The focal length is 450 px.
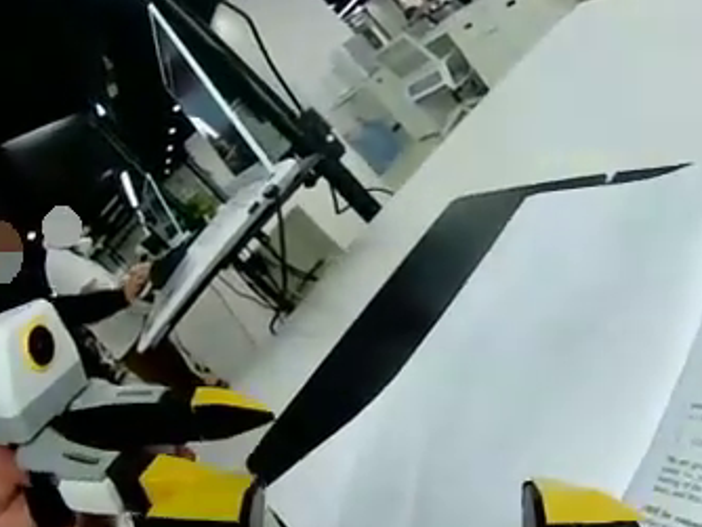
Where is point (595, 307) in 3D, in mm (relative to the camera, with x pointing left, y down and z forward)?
(-120, 20, 194)

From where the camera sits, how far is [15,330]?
0.606ft

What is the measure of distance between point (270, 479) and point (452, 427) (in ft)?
0.533

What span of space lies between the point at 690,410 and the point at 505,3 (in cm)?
270.1

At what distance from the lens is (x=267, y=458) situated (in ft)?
1.055

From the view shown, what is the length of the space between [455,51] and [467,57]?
298mm

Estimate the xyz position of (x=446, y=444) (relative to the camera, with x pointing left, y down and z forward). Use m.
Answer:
(-0.046, 0.089, 0.202)

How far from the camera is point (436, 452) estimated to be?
7.99 inches

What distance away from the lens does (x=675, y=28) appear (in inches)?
14.33

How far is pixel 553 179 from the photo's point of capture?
32.5 centimetres

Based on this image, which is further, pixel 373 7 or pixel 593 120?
pixel 373 7

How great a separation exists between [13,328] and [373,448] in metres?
0.215

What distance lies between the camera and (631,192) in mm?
234

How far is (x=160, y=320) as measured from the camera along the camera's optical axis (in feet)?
1.450

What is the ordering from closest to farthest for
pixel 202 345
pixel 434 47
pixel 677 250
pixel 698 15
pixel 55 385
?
pixel 677 250
pixel 55 385
pixel 698 15
pixel 202 345
pixel 434 47

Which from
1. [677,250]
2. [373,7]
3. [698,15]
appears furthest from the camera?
[373,7]

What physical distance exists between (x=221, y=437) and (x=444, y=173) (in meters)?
0.399

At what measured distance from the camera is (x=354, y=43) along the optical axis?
3.578 meters

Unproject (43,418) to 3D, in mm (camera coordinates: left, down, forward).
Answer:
(172, 81, 191)

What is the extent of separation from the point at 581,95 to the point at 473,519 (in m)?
0.432

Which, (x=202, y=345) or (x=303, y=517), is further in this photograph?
(x=202, y=345)

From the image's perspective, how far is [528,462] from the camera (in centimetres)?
15.8
